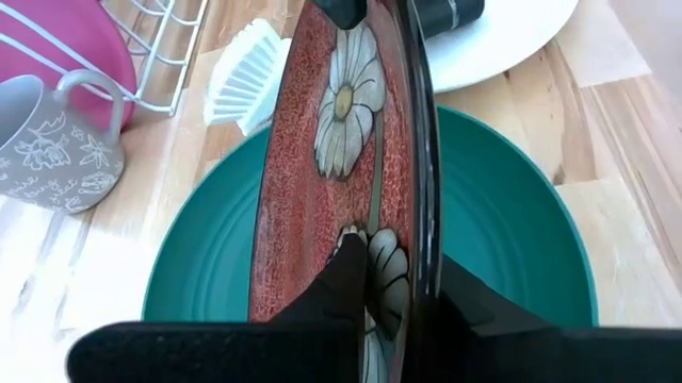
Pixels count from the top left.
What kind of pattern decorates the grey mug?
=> White floral pattern
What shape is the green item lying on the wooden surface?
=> Round
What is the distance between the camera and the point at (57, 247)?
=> The point at (57, 247) sits about 0.321 m away.
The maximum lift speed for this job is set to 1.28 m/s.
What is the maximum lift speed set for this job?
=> The maximum lift speed is set to 1.28 m/s.
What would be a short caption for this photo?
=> Gripper holding a red, flower-decorated object above a green plate
